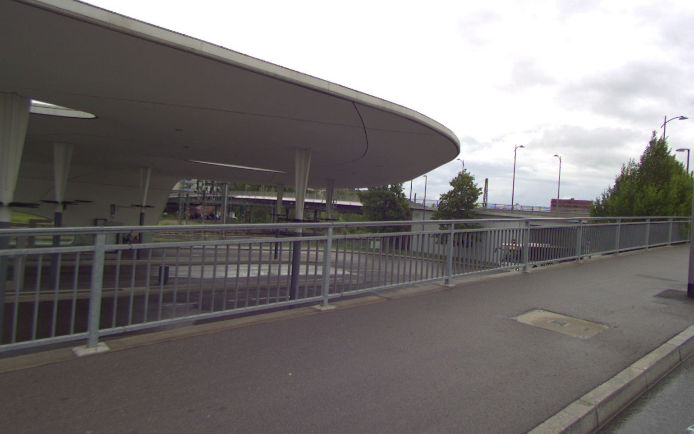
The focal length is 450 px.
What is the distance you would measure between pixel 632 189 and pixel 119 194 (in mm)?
40240

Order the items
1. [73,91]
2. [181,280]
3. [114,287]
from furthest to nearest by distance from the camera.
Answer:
[181,280] > [114,287] > [73,91]

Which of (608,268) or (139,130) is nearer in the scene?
(608,268)

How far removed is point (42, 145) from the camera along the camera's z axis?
23.2 meters

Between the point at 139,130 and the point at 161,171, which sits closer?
the point at 139,130

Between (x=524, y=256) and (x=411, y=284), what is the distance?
23.8 metres

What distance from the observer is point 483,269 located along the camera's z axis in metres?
7.66

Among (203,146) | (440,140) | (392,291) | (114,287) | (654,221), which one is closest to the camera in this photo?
(654,221)

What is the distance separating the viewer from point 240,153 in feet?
67.6

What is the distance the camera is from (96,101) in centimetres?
1167

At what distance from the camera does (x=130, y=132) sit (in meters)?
18.6

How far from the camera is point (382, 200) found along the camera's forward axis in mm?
59451

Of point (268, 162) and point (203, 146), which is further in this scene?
point (268, 162)

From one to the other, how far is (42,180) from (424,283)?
3257cm

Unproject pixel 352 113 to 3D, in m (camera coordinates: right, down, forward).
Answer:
(0.15, -2.97, 13.33)

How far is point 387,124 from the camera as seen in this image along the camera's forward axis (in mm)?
14488

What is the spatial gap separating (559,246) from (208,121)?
32.9 ft

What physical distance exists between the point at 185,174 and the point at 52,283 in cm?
1806

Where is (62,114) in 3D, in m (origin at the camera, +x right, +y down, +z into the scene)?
(-11.29, -3.89, 17.55)

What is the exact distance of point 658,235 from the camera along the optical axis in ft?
46.4

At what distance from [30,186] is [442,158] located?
34.5 meters

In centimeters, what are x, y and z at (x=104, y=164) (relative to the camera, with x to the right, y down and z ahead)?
(-1790, -374, 3279)

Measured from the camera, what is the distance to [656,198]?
54.0 feet
